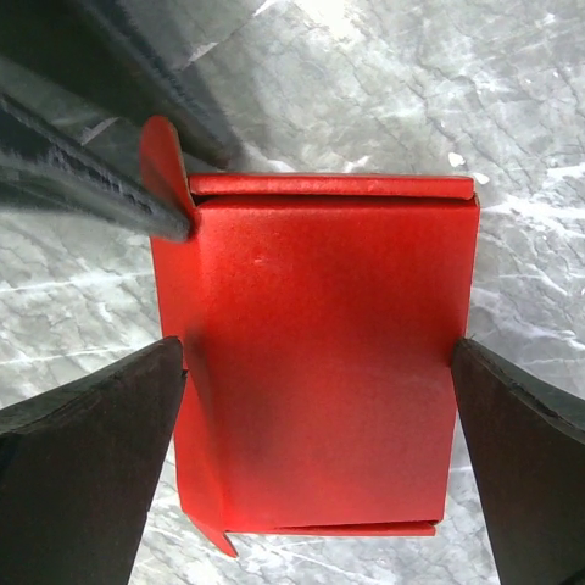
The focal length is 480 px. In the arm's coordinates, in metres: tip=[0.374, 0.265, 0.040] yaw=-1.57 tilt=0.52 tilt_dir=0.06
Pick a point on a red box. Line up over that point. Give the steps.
Red box: pixel (315, 293)
Spot straight below the gripper: (316, 349)
Error right in the picture: about 0.000 m
Error up in the picture: about 0.019 m
Picture right, in the arm's axes = (cos(yaw), sin(yaw)) = (cos(-1.57), sin(-1.57)) = (0.001, -1.000)
Picture up, in the arm's axes = (-sin(yaw), cos(yaw)) = (1.000, 0.001)
Move = error right * picture right + error up * picture up = 0.000 * (0.001, -1.000) + 0.019 * (1.000, 0.001) = (0.019, 0.000) m
Target = tip + move = (0.374, 0.265) + (0.019, 0.000) = (0.393, 0.265) m
Length of the move = sqrt(0.019^2 + 0.000^2) = 0.019 m
Already lined up (within 0.02 m)? 0.019 < 0.02, so yes
